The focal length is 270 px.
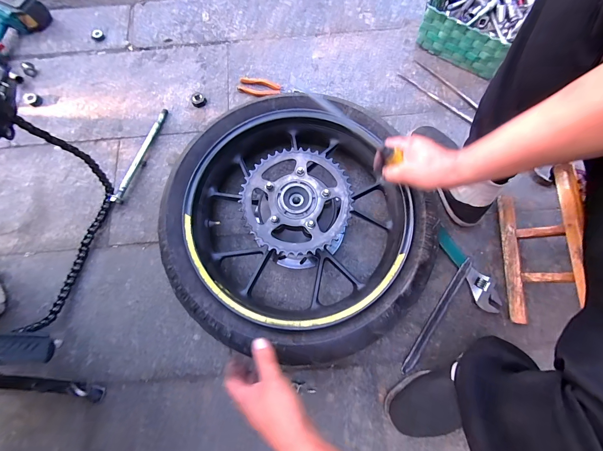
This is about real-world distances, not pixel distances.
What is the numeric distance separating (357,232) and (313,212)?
0.663ft

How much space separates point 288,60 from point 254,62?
0.10m

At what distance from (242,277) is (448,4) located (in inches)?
38.79

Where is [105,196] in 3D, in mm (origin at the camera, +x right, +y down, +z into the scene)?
(-508, -75, 703)

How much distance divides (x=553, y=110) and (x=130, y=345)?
0.83 meters

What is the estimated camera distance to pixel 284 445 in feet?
1.04

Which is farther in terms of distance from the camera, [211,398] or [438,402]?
[211,398]

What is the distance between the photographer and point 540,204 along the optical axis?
2.172 feet

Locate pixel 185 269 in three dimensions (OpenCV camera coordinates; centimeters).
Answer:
(-22.0, 8.2, 51.2)

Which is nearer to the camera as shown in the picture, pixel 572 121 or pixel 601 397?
pixel 601 397

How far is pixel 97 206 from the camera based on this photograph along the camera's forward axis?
0.70 metres

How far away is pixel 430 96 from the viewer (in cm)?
75.4

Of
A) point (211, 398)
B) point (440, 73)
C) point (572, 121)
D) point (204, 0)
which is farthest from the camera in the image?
point (204, 0)

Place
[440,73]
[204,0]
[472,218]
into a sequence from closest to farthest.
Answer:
[472,218]
[440,73]
[204,0]

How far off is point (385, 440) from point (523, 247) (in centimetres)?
53.0

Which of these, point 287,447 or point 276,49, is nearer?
point 287,447

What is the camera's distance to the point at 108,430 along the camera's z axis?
22.17 inches

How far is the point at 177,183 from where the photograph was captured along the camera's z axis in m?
0.55

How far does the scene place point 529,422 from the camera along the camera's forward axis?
23.3 cm

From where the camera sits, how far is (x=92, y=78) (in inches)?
31.85

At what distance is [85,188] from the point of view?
710 millimetres

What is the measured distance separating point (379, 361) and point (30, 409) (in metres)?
0.76

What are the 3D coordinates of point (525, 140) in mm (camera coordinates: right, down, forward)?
(274, -104, 331)
